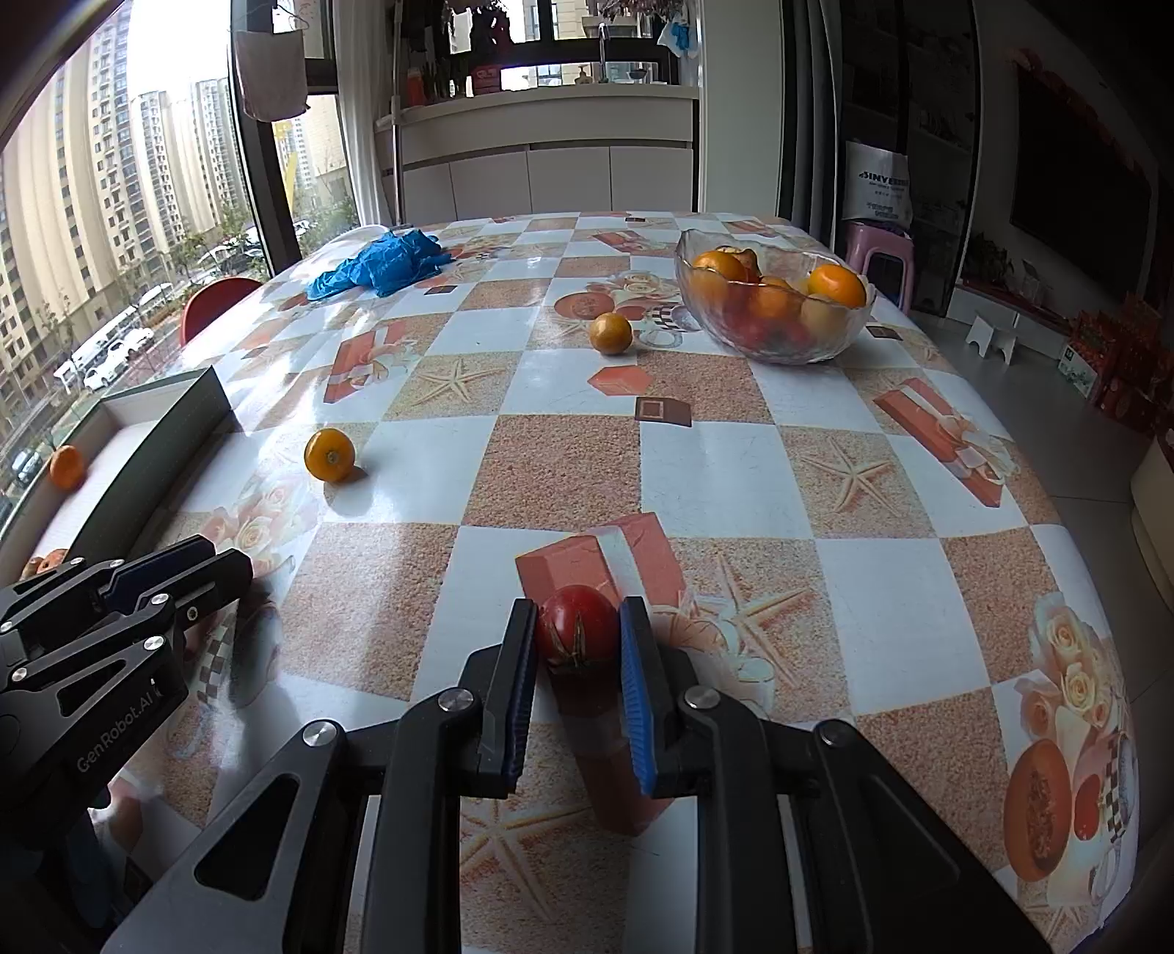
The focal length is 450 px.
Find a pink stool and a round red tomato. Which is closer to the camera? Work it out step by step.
Pink stool: pixel (866, 240), depth ≈ 114.7 cm
Round red tomato: pixel (577, 634), depth ≈ 10.7 cm
Comparison: 10.7 < 114.7
Answer: round red tomato
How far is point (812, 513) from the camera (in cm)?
15.5
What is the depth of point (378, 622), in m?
0.132
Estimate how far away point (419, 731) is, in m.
0.066
